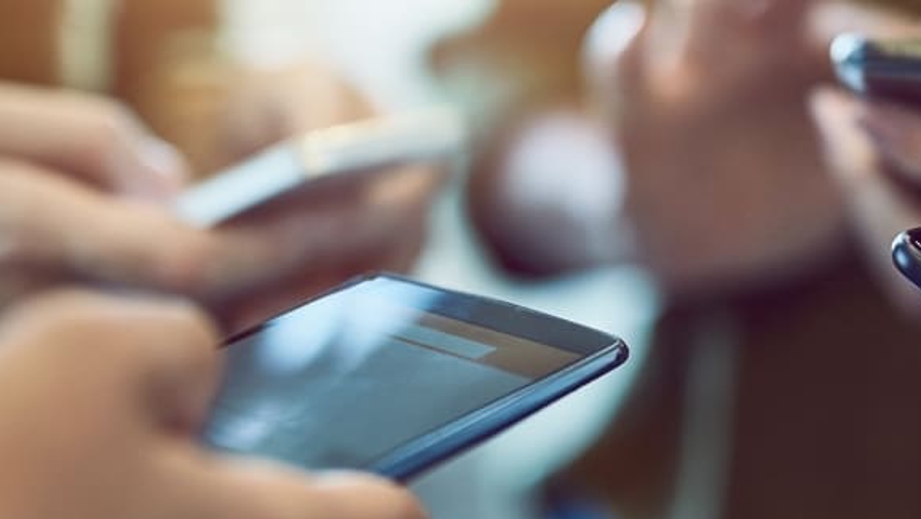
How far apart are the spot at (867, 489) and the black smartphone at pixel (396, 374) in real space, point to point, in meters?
approx. 0.451 meters
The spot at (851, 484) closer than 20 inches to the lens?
no
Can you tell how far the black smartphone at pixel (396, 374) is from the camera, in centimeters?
approx. 41.4 centimeters
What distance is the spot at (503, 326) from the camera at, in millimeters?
approx. 429 millimeters
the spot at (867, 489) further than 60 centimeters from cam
yes
